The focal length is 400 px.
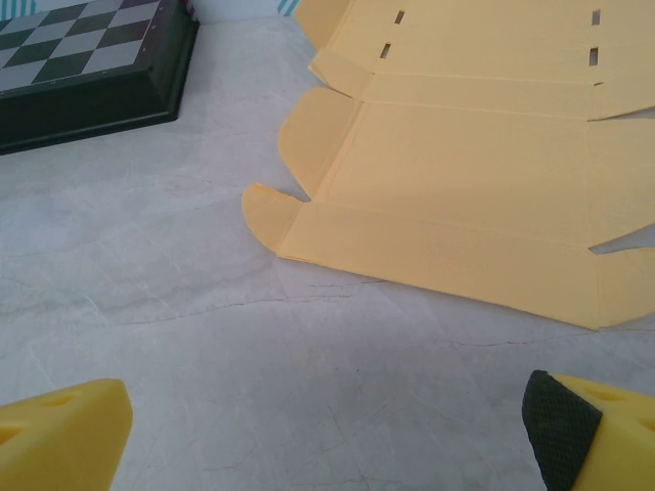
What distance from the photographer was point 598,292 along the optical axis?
0.559 ft

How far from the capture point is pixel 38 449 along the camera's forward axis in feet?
0.21

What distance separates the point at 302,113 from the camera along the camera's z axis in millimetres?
250

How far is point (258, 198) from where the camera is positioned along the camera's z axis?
0.724 feet

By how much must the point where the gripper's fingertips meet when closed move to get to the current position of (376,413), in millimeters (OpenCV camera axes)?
(19, 29, 61)

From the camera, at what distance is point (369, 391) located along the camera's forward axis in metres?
0.16

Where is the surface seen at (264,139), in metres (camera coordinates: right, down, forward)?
(-0.040, -0.074, 0.276)

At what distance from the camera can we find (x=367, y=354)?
0.17 metres

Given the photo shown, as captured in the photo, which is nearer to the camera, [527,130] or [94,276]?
[94,276]

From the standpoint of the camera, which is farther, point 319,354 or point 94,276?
point 94,276

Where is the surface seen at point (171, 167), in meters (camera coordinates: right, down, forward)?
(-0.103, -0.054, 0.273)

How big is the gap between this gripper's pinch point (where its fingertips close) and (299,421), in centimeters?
7.3

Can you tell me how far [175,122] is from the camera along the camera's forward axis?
0.31 m

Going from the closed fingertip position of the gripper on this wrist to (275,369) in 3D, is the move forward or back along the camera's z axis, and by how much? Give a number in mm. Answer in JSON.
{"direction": "forward", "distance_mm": 79}

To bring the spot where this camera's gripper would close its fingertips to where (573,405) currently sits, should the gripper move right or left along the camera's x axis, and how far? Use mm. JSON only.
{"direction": "right", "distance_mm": 46}

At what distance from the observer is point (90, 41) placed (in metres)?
0.33

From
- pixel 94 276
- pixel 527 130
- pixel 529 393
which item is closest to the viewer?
pixel 529 393

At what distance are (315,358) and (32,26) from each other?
0.43 meters

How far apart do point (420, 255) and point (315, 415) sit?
8.9 centimetres

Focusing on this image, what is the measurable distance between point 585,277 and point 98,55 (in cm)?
35.9

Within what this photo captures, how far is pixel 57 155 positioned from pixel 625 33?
0.43 metres

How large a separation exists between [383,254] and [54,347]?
0.553 feet

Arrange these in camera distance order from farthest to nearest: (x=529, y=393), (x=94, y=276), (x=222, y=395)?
(x=94, y=276) > (x=222, y=395) > (x=529, y=393)

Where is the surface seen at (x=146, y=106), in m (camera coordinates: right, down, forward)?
(-0.134, -0.106, 0.303)

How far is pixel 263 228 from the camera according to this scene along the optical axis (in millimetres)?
218

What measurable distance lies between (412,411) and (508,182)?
5.31 inches

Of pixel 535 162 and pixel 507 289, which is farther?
pixel 535 162
